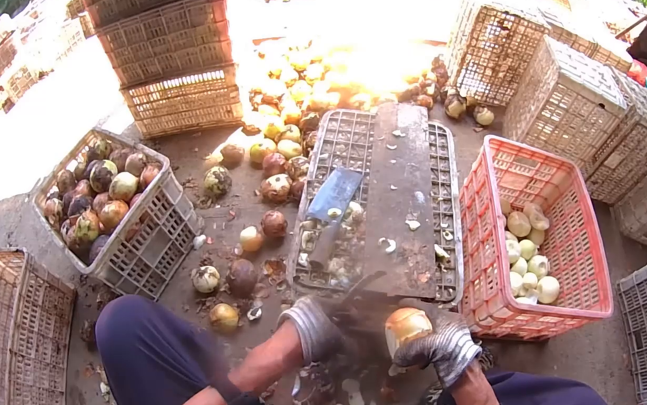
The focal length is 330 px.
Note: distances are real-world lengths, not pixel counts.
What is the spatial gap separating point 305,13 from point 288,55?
760mm

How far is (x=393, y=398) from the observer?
2.165ft

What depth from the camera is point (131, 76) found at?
0.929 meters

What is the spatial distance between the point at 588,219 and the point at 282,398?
92.9 centimetres

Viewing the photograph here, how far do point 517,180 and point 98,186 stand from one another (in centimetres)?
120.8

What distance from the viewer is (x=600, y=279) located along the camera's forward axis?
1.896ft

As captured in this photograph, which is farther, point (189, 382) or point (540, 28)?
point (540, 28)

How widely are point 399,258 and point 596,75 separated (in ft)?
3.085

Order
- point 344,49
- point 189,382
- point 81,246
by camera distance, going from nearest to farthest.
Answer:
point 189,382 → point 81,246 → point 344,49

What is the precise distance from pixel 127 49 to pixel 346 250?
943mm

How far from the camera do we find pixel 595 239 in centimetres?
62.3

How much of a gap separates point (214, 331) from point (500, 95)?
55.22 inches

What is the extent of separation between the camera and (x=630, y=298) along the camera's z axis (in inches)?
28.39

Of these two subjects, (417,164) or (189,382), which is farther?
(417,164)

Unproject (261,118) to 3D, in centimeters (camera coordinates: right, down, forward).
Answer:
(-23.0, -31.0, 115.0)

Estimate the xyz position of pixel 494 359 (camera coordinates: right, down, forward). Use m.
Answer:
(0.451, 0.409, 0.699)

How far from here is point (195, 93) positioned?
3.508 ft

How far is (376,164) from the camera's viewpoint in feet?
2.304

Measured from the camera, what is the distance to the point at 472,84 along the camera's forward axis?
123.3cm

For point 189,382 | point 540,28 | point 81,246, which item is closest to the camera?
point 189,382

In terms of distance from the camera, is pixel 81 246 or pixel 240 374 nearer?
pixel 240 374

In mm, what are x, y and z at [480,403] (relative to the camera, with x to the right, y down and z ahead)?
(176, 226, 284)

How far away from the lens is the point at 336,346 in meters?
0.372
